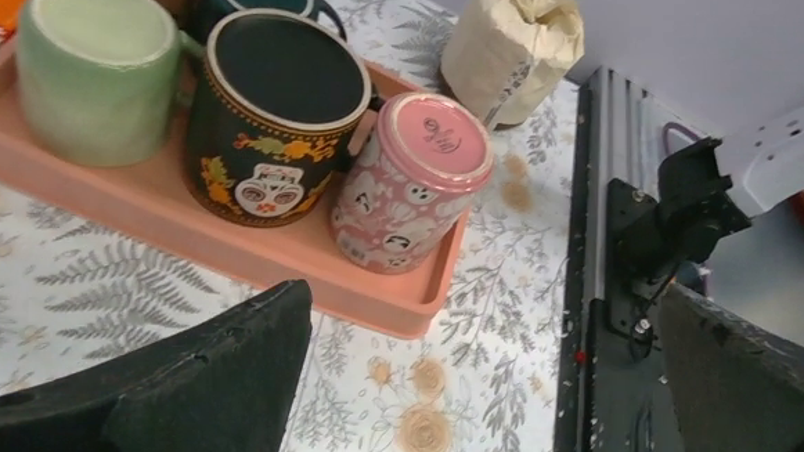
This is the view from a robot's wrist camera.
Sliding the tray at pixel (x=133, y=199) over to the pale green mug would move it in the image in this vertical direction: up.
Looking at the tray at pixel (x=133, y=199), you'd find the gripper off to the right in this shot.
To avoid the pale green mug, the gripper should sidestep right.
